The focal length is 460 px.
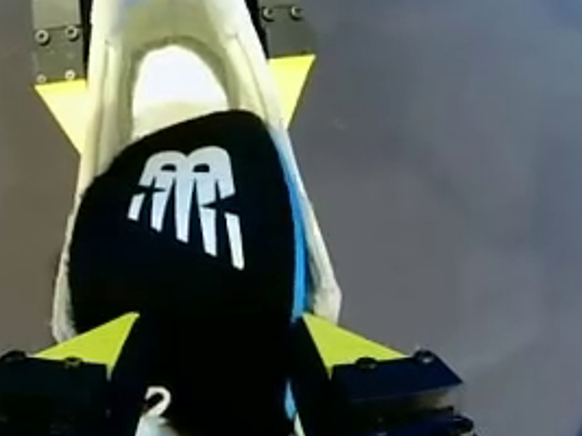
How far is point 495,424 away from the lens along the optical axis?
0.869 ft

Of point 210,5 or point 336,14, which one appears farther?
point 336,14

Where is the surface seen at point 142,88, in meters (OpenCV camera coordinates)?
(-0.049, -0.043, 0.144)

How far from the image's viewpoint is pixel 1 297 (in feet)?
0.67

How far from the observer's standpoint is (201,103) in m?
0.15

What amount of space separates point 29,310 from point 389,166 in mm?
205

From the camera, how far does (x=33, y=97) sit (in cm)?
20.8

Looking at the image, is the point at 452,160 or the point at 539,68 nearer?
the point at 452,160

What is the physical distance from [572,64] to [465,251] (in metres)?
0.17

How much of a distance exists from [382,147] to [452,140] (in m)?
0.05

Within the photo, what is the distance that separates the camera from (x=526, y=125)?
273mm

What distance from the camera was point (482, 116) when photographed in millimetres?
264

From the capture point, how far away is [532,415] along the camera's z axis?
0.894ft

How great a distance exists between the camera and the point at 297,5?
0.569ft

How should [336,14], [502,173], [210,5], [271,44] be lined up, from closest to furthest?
[210,5], [271,44], [336,14], [502,173]

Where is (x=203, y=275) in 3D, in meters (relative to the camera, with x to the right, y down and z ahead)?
(-0.021, 0.015, 0.113)

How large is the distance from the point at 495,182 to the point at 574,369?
0.16 m
